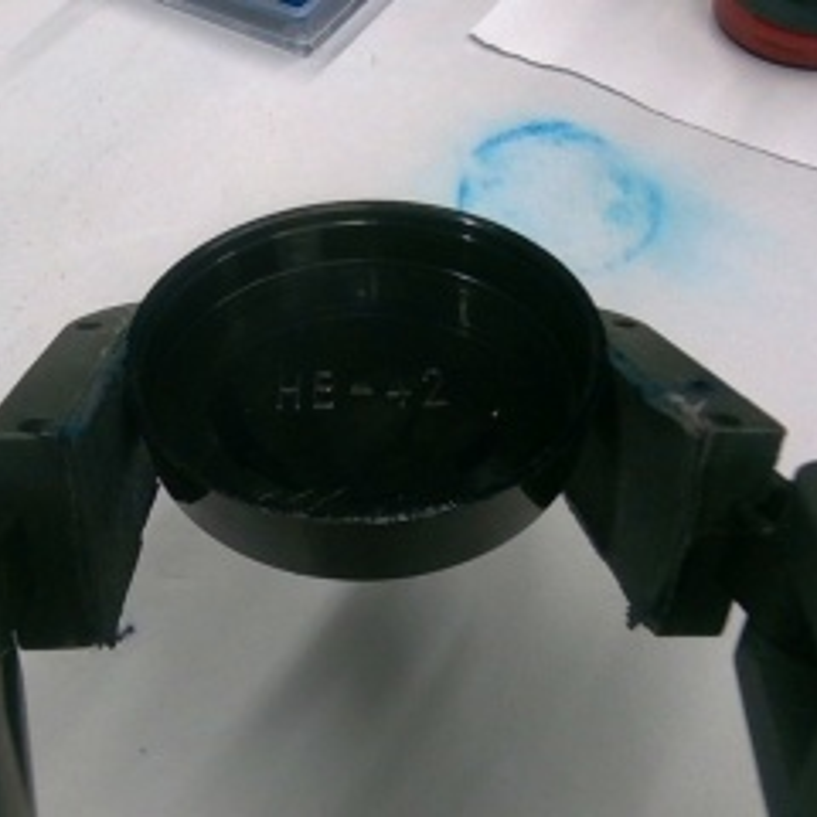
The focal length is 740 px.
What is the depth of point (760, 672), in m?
0.071
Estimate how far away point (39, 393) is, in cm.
8.3
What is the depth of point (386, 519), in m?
0.076
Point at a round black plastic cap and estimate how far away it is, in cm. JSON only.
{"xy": [365, 342], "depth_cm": 10.6}
